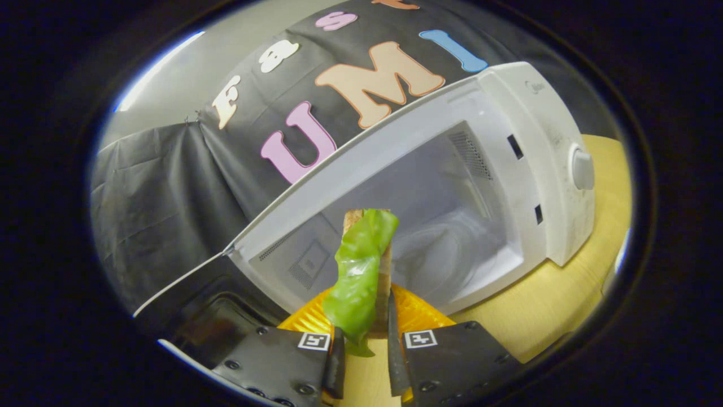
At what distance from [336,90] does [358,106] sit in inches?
4.29

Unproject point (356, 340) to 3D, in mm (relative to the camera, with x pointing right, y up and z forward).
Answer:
(-4, -85, 77)

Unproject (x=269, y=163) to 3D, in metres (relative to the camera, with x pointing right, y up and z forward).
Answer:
(-0.371, 0.201, 0.628)

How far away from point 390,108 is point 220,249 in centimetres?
90.6

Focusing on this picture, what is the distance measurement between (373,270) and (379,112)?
53.6 centimetres

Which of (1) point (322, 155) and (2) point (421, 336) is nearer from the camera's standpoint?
(2) point (421, 336)

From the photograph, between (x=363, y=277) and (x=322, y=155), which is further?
(x=322, y=155)

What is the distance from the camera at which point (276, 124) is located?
0.565 m

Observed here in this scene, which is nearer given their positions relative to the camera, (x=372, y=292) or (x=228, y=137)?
(x=372, y=292)

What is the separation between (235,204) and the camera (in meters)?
0.714

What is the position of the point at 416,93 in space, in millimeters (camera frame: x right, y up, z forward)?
(164, 402, 440)

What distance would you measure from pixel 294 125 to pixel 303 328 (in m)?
0.659

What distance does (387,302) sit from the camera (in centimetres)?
10.3

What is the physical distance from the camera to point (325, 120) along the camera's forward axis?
52.3 cm

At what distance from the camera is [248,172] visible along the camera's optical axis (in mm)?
667

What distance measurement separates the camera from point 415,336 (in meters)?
0.060

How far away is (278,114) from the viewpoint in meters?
0.548

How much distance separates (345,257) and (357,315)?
42mm

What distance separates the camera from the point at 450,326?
62 millimetres

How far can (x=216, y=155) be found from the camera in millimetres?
689

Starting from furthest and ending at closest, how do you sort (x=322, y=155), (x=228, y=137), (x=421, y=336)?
(x=228, y=137)
(x=322, y=155)
(x=421, y=336)

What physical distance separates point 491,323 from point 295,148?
71.1 cm

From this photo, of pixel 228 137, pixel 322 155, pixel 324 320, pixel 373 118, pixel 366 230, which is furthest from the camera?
pixel 228 137
